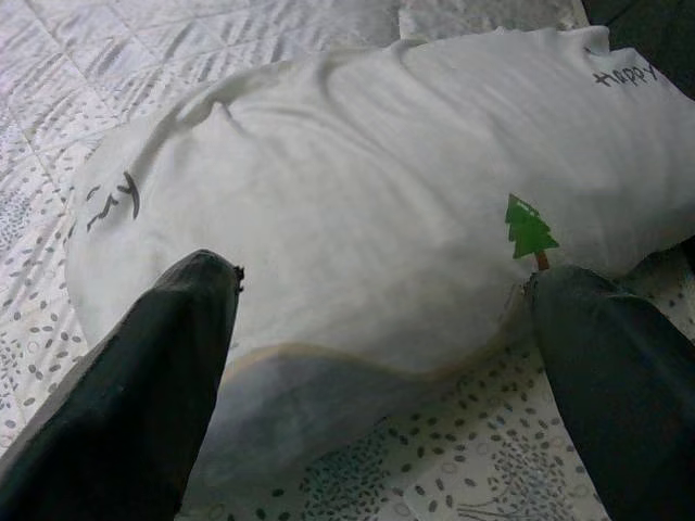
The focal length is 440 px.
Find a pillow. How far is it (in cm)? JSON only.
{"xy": [389, 189], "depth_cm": 29.2}
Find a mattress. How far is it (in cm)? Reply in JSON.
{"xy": [88, 65], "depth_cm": 59.7}
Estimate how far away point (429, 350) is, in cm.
28.1
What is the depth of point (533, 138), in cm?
32.8
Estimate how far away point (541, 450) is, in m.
0.362
